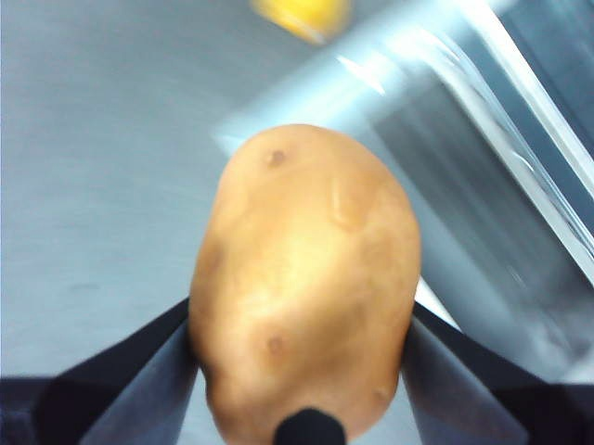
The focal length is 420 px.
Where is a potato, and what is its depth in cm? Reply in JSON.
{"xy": [303, 285], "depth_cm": 8.3}
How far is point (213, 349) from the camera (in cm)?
8.8
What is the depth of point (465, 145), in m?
0.30
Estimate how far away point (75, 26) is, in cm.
26.8
